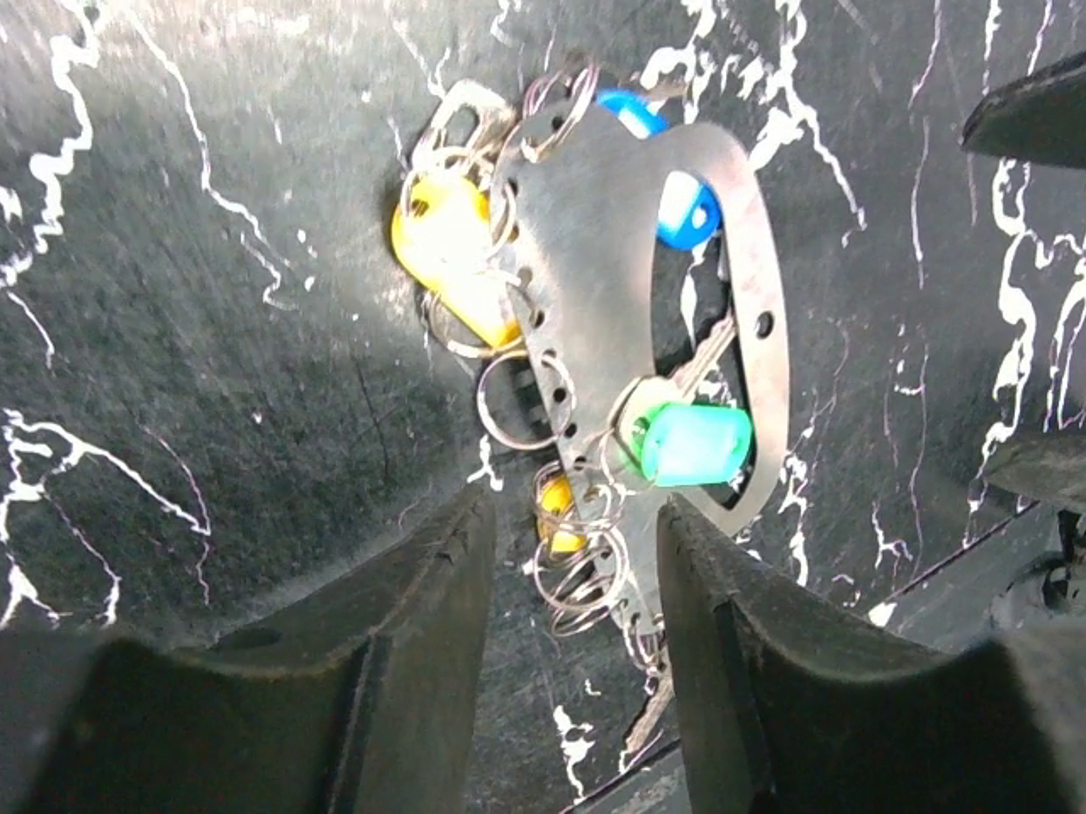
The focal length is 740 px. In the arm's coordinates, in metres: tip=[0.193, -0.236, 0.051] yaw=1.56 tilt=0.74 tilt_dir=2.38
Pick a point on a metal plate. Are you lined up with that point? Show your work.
Metal plate: at (589, 194)
Spot straight below the gripper: (493, 440)
Offset right in the picture ≈ 0.022 m
Offset up in the picture ≈ 0.057 m
Picture right, in the arm's axes = (cos(yaw), sin(yaw)) = (cos(1.56), sin(1.56)) = (0.011, 1.000)
Picture up, in the arm's axes = (-sin(yaw), cos(yaw)) = (-1.000, 0.011)
Move = offset right × picture right + offset up × picture up = 0.022 × (0.011, 1.000) + 0.057 × (-1.000, 0.011) = (-0.057, 0.023) m
Target = tip + move = (0.193, -0.236) + (-0.057, 0.023) = (0.136, -0.213) m
Length of the move = √((-0.057)² + 0.023²) = 0.061 m
Lined up (within 0.02 m)? 0.061 ≥ 0.02, so no
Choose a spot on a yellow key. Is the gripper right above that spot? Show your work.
Yellow key: at (440, 233)
Spot straight below the gripper: (493, 440)
Offset right in the picture ≈ -0.013 m
Offset up in the picture ≈ 0.051 m
Picture right, in the arm's axes = (cos(yaw), sin(yaw)) = (cos(1.56), sin(1.56)) = (0.011, 1.000)
Picture up, in the arm's axes = (-sin(yaw), cos(yaw)) = (-1.000, 0.011)
Move = offset right × picture right + offset up × picture up = -0.013 × (0.011, 1.000) + 0.051 × (-1.000, 0.011) = (-0.051, -0.012) m
Target = tip + move = (0.193, -0.236) + (-0.051, -0.012) = (0.142, -0.248) m
Length of the move = √((-0.051)² + (-0.012)²) = 0.052 m
Lined up (within 0.02 m)? 0.052 ≥ 0.02, so no
